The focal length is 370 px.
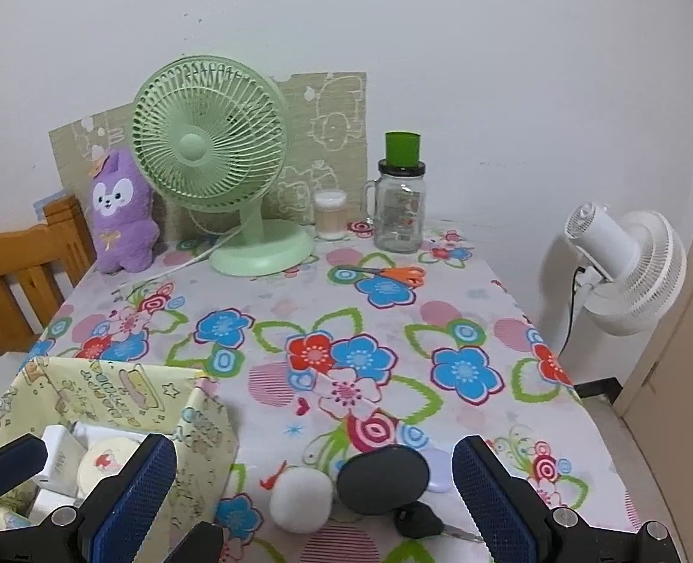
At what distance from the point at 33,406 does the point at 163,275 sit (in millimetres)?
340

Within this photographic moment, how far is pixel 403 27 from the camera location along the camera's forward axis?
1.712 ft

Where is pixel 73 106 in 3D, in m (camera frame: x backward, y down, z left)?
(-0.488, -0.352, 0.484)

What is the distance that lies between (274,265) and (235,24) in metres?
0.419

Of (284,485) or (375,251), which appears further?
(375,251)

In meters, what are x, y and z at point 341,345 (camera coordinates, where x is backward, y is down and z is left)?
(-0.406, 0.071, 0.005)

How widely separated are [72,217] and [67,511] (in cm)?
70.3

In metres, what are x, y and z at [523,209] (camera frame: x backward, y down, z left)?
(-0.731, -0.166, -0.384)

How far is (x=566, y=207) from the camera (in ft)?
2.414

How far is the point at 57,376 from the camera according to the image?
24.9 centimetres

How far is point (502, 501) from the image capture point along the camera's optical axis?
0.240 feet

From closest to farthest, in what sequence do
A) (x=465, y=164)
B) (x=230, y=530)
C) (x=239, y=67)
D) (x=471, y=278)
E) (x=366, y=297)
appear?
(x=230, y=530)
(x=239, y=67)
(x=366, y=297)
(x=471, y=278)
(x=465, y=164)

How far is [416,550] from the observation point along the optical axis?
21.3 centimetres

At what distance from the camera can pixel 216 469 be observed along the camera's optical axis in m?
0.238

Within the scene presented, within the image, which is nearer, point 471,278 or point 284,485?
point 284,485

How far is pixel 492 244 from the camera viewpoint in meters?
0.768

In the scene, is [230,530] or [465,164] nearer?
[230,530]

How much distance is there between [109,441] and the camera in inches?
10.40

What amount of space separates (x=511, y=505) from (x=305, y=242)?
0.542m

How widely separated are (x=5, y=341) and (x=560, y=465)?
3.848 ft

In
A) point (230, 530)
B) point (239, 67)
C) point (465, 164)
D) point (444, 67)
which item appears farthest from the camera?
point (465, 164)

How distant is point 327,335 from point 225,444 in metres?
0.189

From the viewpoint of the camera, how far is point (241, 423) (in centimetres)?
31.2
